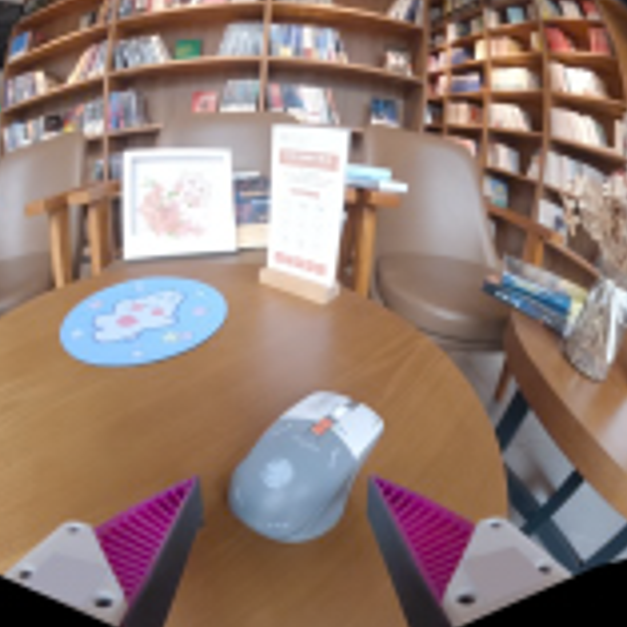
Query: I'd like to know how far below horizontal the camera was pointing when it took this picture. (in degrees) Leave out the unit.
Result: 28
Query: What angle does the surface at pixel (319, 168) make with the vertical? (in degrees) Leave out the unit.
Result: 0
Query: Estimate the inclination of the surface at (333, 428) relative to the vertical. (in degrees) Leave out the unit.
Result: 70
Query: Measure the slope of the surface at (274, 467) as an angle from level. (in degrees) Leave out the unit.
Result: 21
